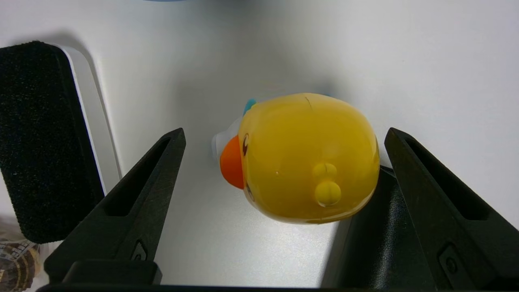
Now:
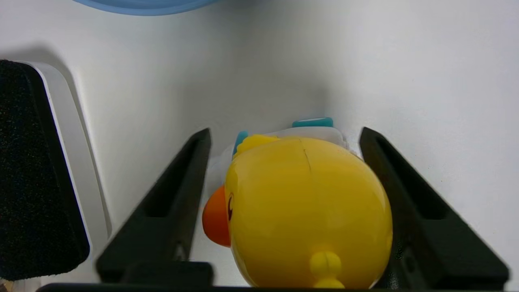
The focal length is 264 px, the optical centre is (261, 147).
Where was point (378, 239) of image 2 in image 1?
[367, 159]
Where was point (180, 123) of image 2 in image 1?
[191, 101]
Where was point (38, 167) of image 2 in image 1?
[65, 138]
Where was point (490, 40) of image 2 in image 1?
[472, 23]
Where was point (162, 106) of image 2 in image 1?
[175, 85]
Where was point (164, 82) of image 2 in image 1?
[177, 64]
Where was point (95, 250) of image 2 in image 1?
hidden
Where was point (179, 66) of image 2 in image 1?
[190, 49]
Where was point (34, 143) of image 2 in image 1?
[61, 116]
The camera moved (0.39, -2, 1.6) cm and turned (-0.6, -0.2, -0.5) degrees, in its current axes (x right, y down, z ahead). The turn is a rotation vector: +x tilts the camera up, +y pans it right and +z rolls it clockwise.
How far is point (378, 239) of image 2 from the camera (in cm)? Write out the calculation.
Same point in image 1: (367, 159)
Lens distortion: small
Without the rotation = (367, 159) rotated by (0.6, 0.2, 0.5) degrees = (368, 157)
Disparity in y = 157 − 239 = -82 px
Pixels from centre = 157 − 147 = 10 px
Depth = (focal length × move down − pixels from centre × move ahead) ÷ disparity = (264 × (-2) − 10 × 1.6) ÷ (-82) = (-528 − 16) ÷ (-82) = -544 ÷ (-82) = 6.6 cm
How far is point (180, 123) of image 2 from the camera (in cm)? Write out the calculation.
Same point in image 1: (191, 101)
Lens distortion: small
Without the rotation = (191, 101) rotated by (0.6, 0.2, 0.5) degrees = (192, 98)
Disparity in y = 98 − 123 = -25 px
Pixels from centre = 98 − 147 = -49 px
Depth = (focal length × move down − pixels from centre × move ahead) ÷ disparity = (264 × (-2) − (-49) × 1.6) ÷ (-25) = (-528 − (-78.4)) ÷ (-25) = -449.6 ÷ (-25) = 18.0 cm
